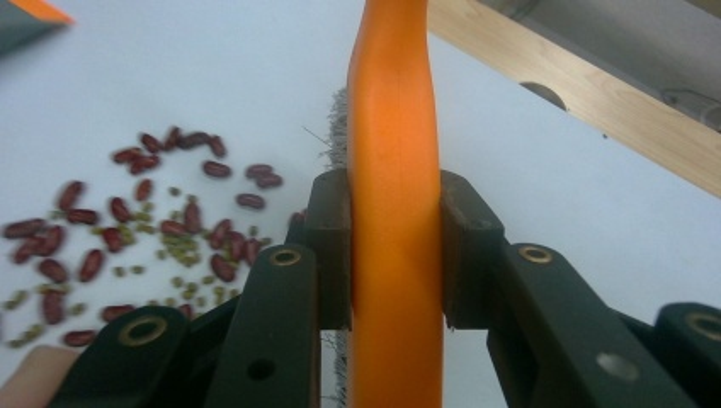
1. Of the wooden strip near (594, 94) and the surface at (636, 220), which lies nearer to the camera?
The surface at (636, 220) is in front.
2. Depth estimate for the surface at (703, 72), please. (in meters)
Its depth is about 1.096 meters.
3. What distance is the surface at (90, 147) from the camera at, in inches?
Around 8.1 inches.
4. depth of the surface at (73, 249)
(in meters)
Estimated at 0.179 meters.
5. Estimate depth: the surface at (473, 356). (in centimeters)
The camera is 18.7 centimeters from the surface at (473, 356).
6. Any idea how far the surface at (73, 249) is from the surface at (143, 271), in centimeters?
About 3.6 centimeters.
